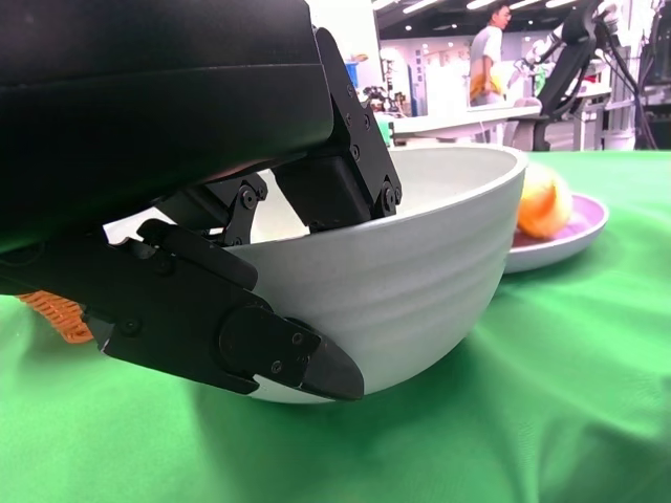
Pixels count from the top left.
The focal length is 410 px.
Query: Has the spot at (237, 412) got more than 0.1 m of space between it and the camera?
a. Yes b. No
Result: a
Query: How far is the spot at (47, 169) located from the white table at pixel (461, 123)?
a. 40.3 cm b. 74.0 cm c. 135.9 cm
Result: c
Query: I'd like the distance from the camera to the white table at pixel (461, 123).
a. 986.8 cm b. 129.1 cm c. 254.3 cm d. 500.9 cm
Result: b
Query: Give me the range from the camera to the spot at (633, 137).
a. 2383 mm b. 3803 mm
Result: a
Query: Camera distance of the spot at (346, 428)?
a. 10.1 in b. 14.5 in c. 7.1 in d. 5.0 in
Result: c
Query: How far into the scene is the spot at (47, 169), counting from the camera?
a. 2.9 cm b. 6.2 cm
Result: b
